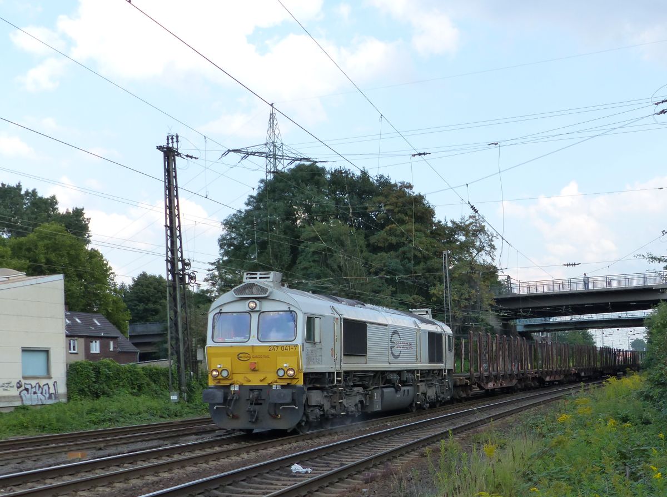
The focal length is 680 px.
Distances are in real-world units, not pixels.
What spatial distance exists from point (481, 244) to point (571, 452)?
51.0m

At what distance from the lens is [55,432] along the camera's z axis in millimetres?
20438

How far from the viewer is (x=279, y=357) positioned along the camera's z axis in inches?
653

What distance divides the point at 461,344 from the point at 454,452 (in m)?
22.8

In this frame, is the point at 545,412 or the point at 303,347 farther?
the point at 545,412

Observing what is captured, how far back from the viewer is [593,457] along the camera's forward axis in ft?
33.0

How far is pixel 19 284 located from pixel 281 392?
50.4 ft

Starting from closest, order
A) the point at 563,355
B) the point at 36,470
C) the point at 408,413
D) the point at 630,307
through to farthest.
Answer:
1. the point at 36,470
2. the point at 408,413
3. the point at 563,355
4. the point at 630,307

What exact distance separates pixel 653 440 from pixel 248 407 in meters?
9.10

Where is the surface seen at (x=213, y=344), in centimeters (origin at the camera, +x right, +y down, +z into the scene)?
(-309, 246, 1741)

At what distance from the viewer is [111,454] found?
13.9 metres

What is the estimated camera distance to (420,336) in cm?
2528

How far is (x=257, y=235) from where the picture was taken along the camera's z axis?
56.9 m

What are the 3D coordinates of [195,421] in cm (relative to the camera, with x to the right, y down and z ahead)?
(-454, 570, 2227)

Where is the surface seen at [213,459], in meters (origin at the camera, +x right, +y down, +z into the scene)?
(-2.37, 4.16, 13.34)

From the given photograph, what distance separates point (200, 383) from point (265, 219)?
28866 mm

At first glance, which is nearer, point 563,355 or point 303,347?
point 303,347

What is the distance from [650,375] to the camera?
1667cm

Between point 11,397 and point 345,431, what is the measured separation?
13.5 m

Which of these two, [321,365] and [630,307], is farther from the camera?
[630,307]

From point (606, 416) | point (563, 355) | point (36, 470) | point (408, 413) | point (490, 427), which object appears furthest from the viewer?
point (563, 355)

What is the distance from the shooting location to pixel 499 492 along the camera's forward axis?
30.2 ft

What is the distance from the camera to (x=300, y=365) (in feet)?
53.7
